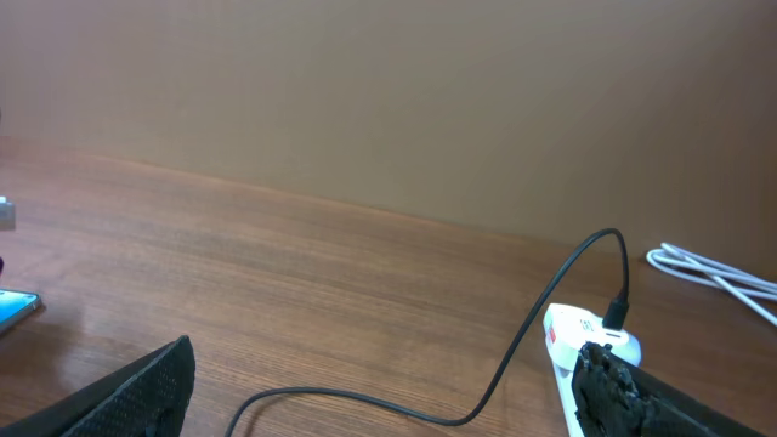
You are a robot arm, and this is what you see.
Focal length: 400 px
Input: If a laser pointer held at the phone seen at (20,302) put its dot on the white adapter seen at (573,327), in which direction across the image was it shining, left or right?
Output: right
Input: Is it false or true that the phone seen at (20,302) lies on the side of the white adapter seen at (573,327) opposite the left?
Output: false
